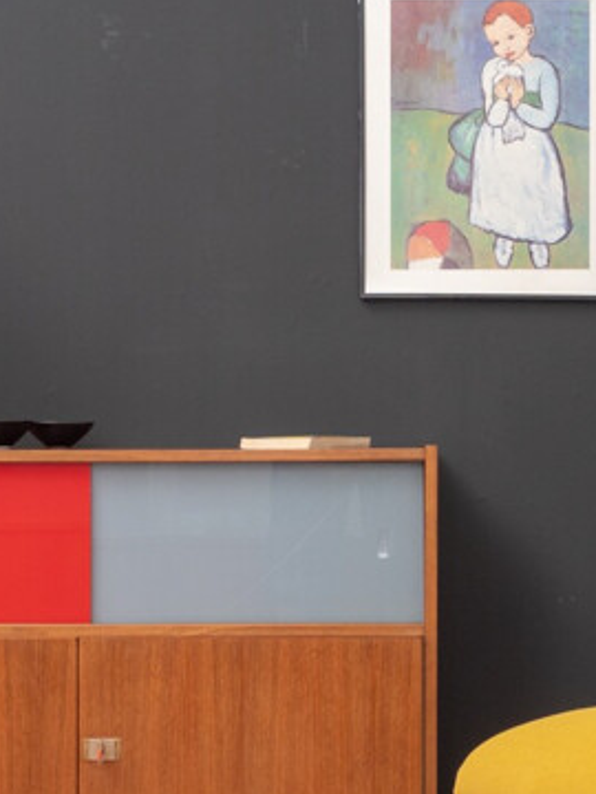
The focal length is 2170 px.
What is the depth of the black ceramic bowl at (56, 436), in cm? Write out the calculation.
Opposite edges: (28, 428), (93, 428)
Real span ≈ 11.5 cm
Span in the image = 93 - 28 = 65 px
Distance from the camera = focal length * real span / span in the image = 2170 * 11.5 / 65 = 383.9 cm
